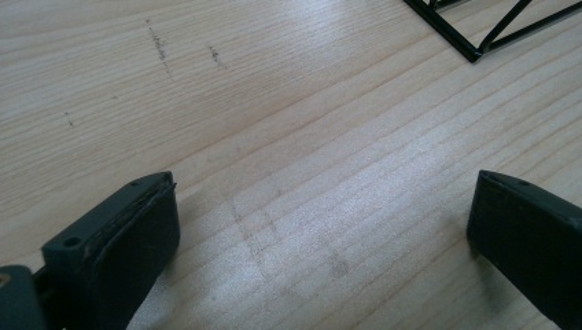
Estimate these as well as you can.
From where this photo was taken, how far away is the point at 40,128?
About 12 centimeters.
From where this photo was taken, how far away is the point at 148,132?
About 12 centimeters.
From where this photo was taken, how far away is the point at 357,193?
About 11 centimeters.
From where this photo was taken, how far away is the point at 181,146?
About 11 centimeters.
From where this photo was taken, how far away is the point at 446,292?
About 9 centimeters.
